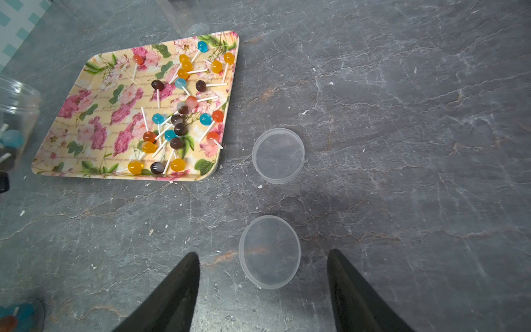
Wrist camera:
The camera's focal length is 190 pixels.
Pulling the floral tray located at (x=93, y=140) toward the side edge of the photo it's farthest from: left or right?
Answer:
right
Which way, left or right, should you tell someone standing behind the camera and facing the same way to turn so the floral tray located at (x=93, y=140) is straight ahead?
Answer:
left
